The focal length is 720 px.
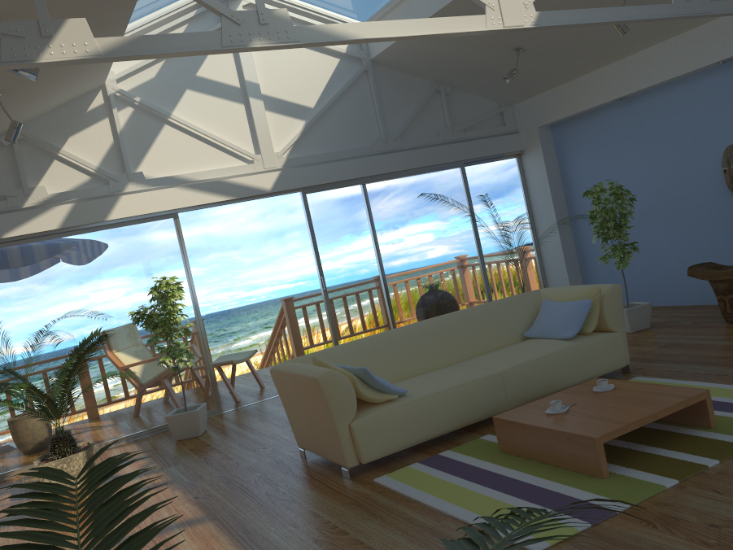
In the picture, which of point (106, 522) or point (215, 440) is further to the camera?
point (215, 440)

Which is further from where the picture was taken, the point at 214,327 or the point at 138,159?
the point at 214,327

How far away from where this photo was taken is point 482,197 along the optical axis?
8.50 m

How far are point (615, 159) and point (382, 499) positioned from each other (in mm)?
5328

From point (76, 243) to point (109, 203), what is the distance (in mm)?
464

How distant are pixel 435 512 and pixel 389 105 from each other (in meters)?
5.47

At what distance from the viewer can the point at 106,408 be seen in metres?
6.56

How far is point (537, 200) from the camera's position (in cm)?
865

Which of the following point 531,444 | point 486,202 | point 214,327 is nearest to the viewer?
point 531,444

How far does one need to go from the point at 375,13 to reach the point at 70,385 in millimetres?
4690

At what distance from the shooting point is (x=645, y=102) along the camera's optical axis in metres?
7.22

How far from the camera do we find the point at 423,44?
733 cm

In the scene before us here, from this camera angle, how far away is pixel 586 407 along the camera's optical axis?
151 inches

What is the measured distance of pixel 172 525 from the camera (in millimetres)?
4052

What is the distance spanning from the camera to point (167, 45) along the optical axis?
295cm

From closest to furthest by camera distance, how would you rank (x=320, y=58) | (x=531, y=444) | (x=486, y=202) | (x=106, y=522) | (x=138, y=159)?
(x=106, y=522) → (x=531, y=444) → (x=138, y=159) → (x=320, y=58) → (x=486, y=202)

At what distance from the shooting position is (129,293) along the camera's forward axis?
6.70 meters

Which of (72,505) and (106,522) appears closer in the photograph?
(106,522)

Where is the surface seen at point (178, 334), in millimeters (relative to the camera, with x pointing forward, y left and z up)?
(6267, 1628, -518)

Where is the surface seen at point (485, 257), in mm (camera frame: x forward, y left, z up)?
(8477, -1398, 206)

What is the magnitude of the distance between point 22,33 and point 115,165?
4.11 meters

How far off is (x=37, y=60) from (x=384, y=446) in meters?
2.69

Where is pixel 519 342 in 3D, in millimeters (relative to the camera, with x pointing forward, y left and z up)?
(5454, -1157, -508)
